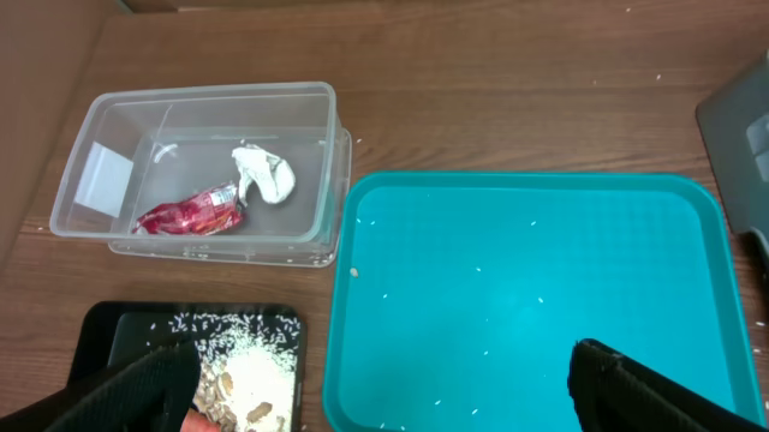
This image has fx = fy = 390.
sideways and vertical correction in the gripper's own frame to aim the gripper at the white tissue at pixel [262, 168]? left by 14.3 centimeters, down by 7.6 centimeters
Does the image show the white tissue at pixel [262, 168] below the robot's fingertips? no
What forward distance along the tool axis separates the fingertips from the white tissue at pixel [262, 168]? 36.0 centimeters
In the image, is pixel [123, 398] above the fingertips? no
